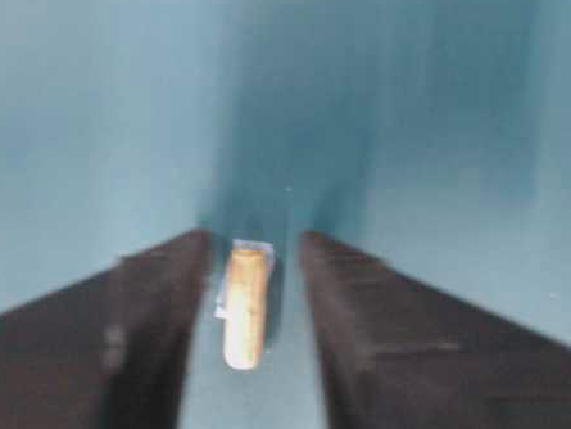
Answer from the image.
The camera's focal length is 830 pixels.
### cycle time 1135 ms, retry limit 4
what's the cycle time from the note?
The cycle time is 1135 ms.

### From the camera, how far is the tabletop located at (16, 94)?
approx. 17.5 centimetres

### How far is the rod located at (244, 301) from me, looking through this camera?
approx. 17.8 centimetres

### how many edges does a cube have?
A cube has 12 edges.

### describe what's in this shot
Two dark, blurry gripper fingers sit either side of a small tan peg-like piece, with a small greyish patch by it, on a plain blue-teal surface.

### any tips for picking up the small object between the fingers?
Close the fingers gently and evenly on its sides, since it looks like a smooth peg that could roll or slip.

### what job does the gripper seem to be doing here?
It looks like it's lining up to grasp, or has just released, a small tan peg.

